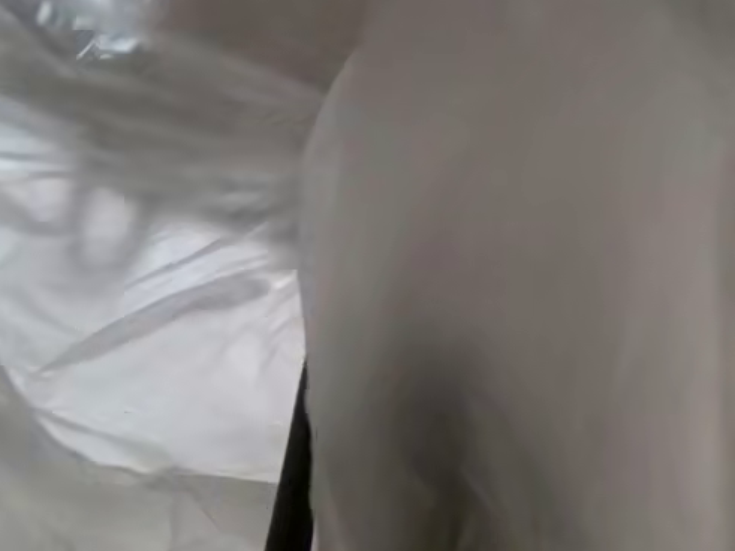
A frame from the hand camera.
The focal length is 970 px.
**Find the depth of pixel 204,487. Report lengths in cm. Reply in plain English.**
In camera coordinates, pixel 204,487 has a depth of 33.8 cm.

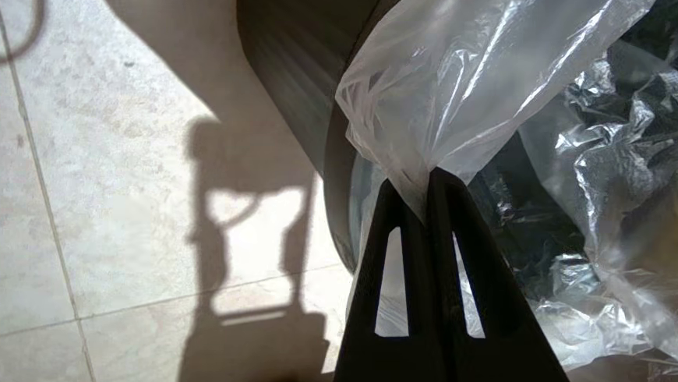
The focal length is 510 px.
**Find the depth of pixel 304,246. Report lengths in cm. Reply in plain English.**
In camera coordinates, pixel 304,246 has a depth of 58.5 cm.

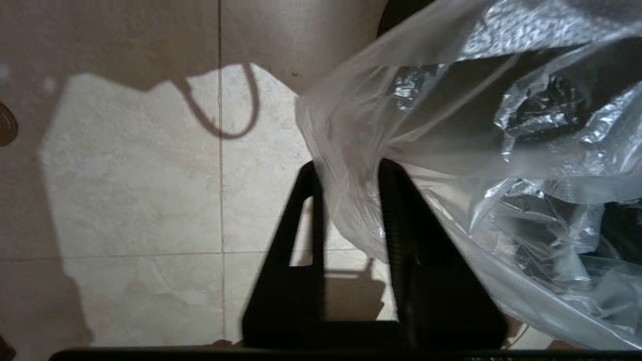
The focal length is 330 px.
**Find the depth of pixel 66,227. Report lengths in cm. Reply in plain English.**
In camera coordinates, pixel 66,227 has a depth of 39.1 cm.

